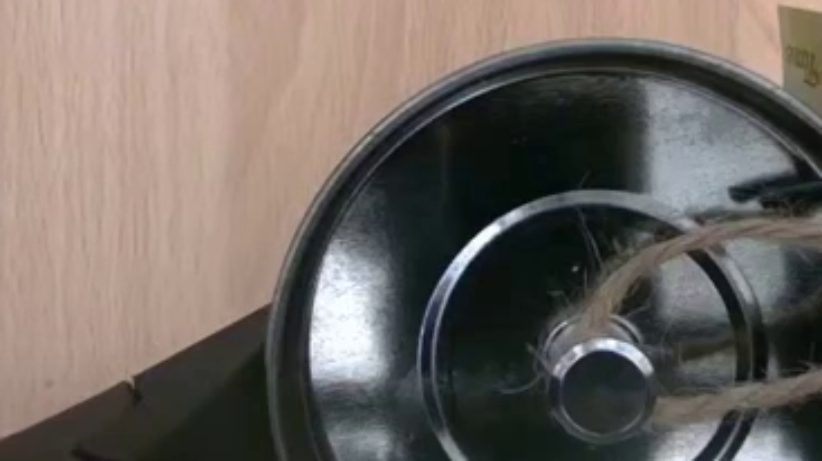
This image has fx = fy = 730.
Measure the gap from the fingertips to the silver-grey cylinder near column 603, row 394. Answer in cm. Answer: 2.8 centimeters
